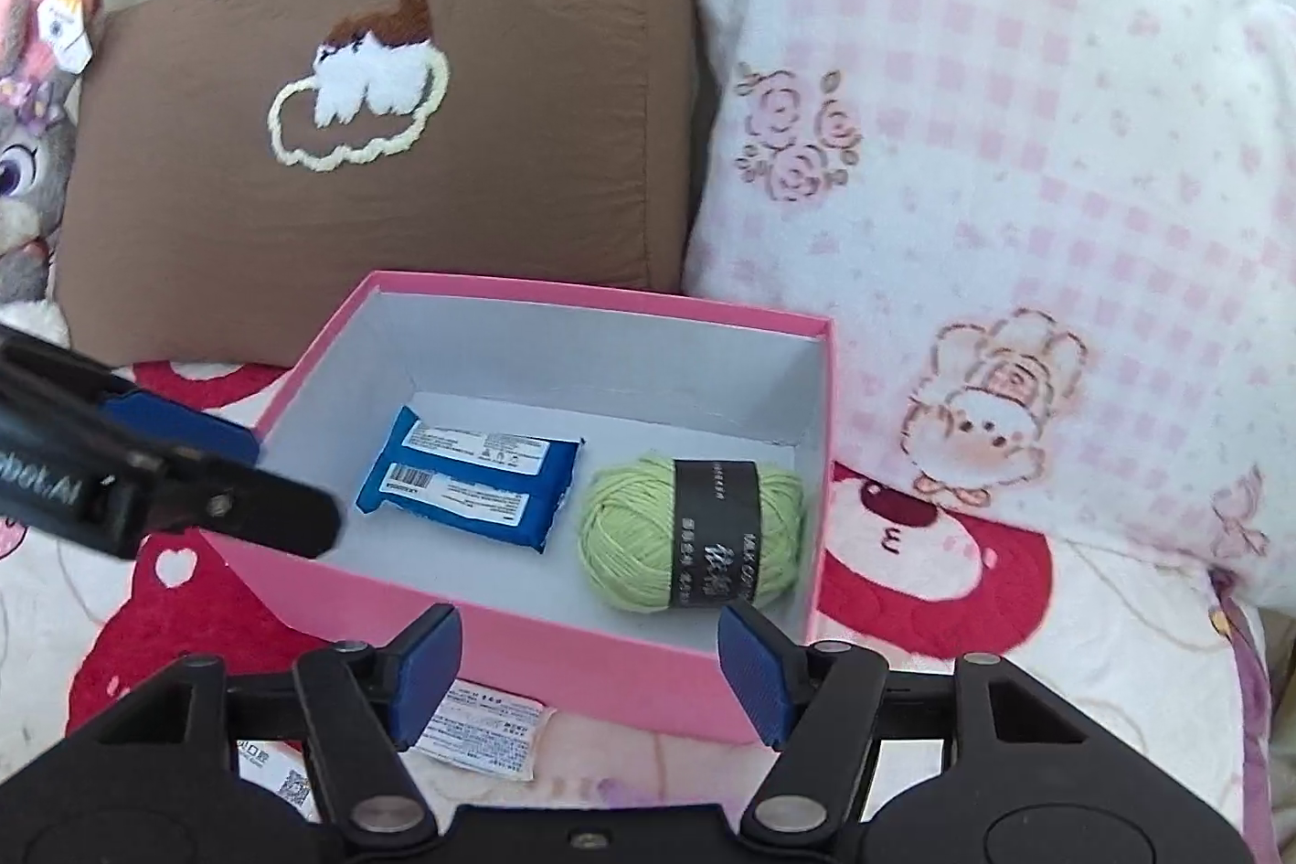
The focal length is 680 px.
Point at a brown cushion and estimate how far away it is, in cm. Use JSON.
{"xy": [376, 133], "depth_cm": 37.0}
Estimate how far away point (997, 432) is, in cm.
35.1
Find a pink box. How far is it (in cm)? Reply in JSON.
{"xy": [595, 650], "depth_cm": 25.5}
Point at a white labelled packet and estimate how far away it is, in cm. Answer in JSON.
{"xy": [485, 728], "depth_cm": 31.6}
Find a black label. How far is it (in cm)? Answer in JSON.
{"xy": [691, 531], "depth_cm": 32.0}
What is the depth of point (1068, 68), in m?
0.225
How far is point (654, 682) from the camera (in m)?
0.267
